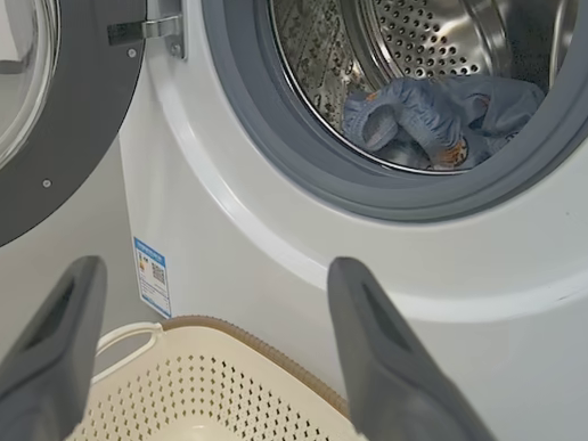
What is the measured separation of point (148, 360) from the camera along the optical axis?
55.5cm

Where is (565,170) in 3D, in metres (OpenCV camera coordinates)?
(0.156, -0.030, 0.354)

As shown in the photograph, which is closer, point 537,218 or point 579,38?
point 579,38

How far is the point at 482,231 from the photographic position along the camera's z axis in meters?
0.406

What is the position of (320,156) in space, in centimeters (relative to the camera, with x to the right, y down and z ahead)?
(2.2, -5.6, 48.9)

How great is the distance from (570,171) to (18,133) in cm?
39.8

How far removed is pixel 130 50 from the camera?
18.45 inches

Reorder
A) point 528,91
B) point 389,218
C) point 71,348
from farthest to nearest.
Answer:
point 528,91 > point 389,218 > point 71,348

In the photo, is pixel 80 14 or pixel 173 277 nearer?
pixel 80 14

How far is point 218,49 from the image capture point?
18.85 inches

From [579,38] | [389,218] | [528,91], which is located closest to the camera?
[579,38]

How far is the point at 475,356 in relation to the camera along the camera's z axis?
16.93 inches

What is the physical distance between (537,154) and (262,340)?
33.6 centimetres

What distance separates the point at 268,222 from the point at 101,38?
225 mm

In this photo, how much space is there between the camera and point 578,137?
0.343 m

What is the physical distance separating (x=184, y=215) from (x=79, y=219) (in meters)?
0.428

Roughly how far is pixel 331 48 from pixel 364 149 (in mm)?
164

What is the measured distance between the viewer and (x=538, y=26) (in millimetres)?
631

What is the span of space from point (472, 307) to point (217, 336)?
0.829ft

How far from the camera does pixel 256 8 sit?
19.36 inches

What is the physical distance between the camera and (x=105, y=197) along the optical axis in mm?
995

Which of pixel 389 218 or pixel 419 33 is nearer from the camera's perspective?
pixel 389 218

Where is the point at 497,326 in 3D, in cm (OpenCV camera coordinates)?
(13.4, 7.0, 40.9)
